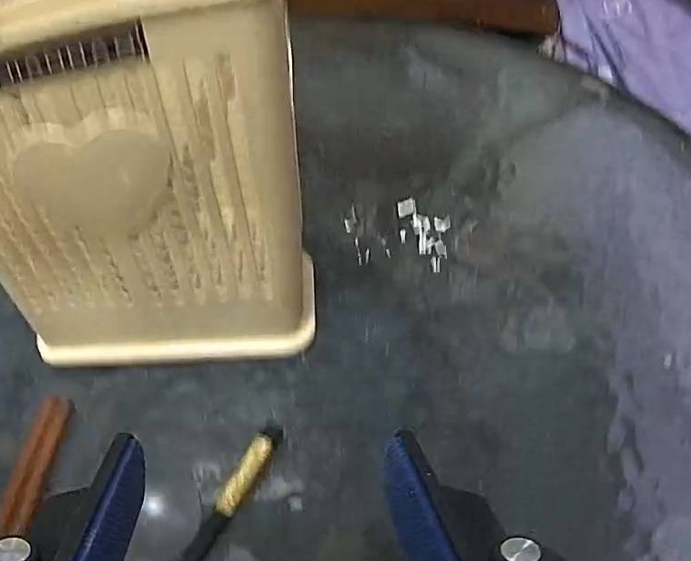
Input: What's the distance to the spot at pixel (616, 173) from the camera position? (in mm) A rough figure will do.
Output: ~343 millimeters
Input: How far is the spot at pixel (554, 274) from me, looking through this camera? (in mm) A rough figure will do.
Output: ~276 millimeters
Input: I want to know how far the spot at pixel (74, 453) is from the camera. (in mm) A rough figure will do.
Output: ~206 millimeters
